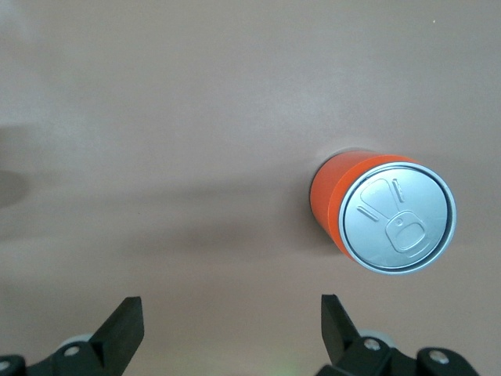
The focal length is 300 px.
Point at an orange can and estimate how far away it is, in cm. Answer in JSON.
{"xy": [383, 207], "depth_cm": 42.7}
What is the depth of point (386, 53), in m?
0.582
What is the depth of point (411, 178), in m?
0.419
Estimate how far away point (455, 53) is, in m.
0.577
